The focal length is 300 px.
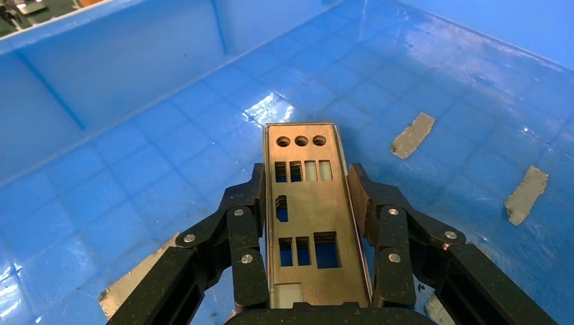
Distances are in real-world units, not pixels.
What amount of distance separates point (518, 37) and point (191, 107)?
291 millimetres

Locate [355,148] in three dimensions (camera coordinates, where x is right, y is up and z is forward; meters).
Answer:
(0.047, 0.012, 0.205)

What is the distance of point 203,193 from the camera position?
0.619 feet

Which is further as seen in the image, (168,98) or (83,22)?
(168,98)

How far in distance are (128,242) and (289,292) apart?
102 millimetres

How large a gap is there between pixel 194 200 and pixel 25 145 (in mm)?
123

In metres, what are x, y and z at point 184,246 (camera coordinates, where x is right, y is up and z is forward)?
(-0.035, -0.027, 0.101)

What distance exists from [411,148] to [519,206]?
0.231ft

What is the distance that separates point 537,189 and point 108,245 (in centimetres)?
26.1

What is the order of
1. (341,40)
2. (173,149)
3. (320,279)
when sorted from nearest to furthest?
(320,279) < (173,149) < (341,40)

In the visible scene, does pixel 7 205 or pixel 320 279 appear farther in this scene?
pixel 7 205

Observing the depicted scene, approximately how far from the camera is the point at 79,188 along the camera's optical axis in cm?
19.6

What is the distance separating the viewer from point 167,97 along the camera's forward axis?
0.805 feet

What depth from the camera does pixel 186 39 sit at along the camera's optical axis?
0.229 meters

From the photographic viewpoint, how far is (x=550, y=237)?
161 millimetres

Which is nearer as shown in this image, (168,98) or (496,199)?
(496,199)

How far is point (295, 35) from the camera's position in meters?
0.293

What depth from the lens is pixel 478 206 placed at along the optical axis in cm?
17.4

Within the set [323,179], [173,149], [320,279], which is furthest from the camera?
[173,149]

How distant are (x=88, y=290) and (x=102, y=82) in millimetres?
137

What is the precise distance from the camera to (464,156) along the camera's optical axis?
19.7cm

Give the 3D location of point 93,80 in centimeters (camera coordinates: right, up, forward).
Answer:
(-13.4, 5.9, 20.2)

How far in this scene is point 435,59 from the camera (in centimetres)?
26.0
